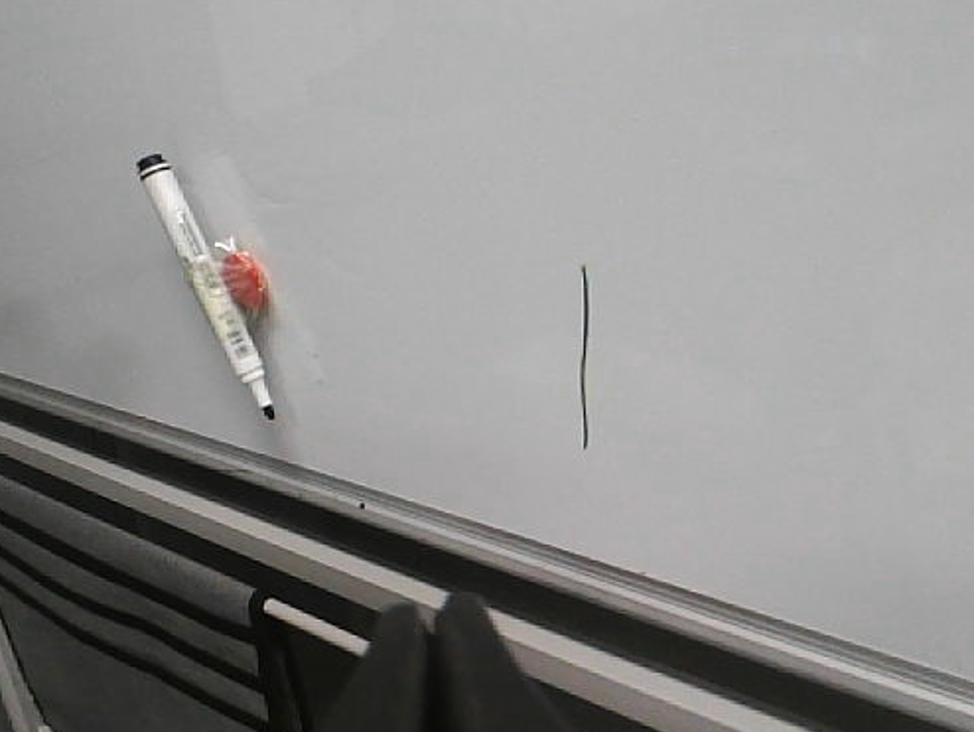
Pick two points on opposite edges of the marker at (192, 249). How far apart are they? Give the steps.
Real size ≈ 13.5 cm
Edges: (146, 156), (273, 414)
Size in pixels = √((273 - 146)² + (414 - 156)²) = 288 px
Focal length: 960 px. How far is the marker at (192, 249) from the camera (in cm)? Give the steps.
Distance = focal length · real size / size in pixels = 960 · 13.5 / 288 = 45.0 cm
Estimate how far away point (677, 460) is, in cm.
35.4
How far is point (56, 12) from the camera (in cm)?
49.2
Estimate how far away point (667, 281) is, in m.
0.328
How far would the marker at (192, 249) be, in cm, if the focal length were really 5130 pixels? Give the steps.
Distance = focal length · real size / size in pixels = 5130 · 13.5 / 288 = 240.5 cm
